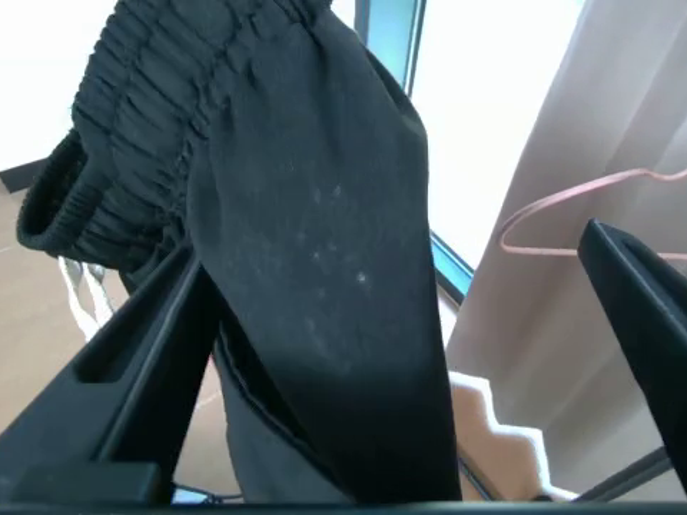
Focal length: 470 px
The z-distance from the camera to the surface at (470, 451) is 1.160 m.
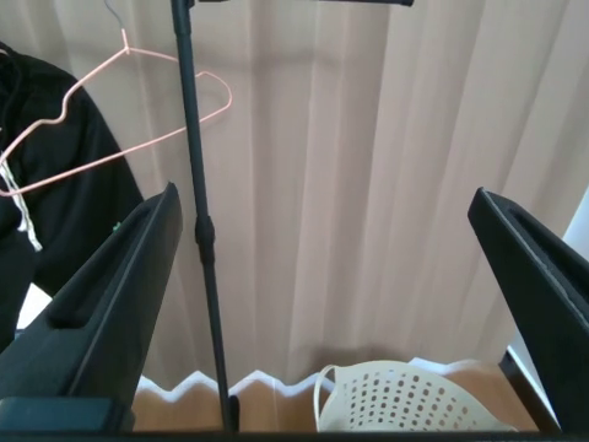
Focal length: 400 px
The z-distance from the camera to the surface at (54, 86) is 0.626 m.
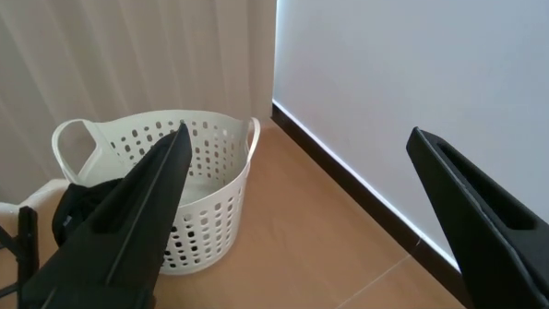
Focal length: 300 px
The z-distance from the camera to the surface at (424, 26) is 0.632 m.
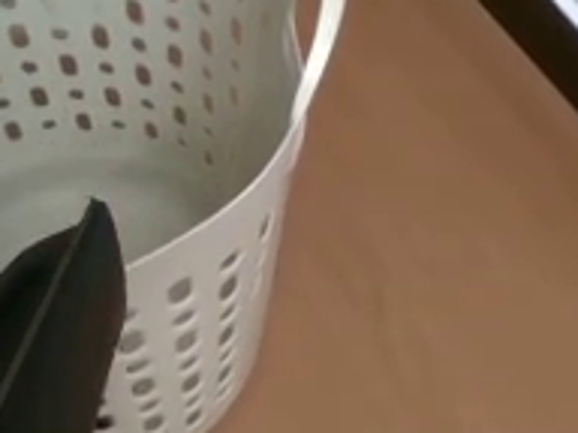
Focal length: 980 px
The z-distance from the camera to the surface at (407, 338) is 0.830 m.
